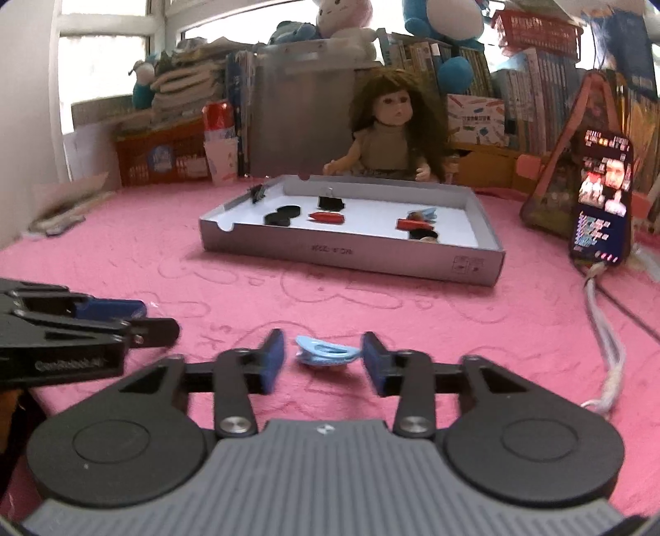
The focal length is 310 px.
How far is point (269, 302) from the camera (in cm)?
23.7
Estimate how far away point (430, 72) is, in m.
0.522
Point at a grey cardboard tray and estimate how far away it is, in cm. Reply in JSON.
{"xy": [468, 254], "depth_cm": 23.9}
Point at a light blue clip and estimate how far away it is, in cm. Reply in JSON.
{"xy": [314, 352], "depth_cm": 16.5}
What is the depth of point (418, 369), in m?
0.084
